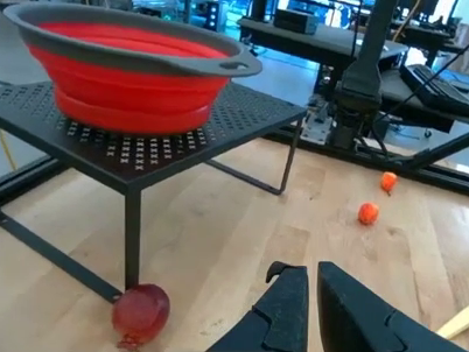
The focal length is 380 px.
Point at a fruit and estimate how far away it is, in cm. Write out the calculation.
Position in the image: (140, 311)
Edge pixels: (123, 295), (155, 337)
Span in pixels = √((155 - 123)² + (337 - 295)²) = 53 px
Actual span ≈ 4.3 cm
Distance from the camera = focal length × actual span / span in pixels = 380 × 4.3 / 53 = 30.8 cm
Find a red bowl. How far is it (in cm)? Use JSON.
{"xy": [140, 78], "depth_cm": 27.6}
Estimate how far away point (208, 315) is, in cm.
36.1
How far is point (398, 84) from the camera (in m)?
1.220
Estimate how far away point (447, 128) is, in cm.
107.6
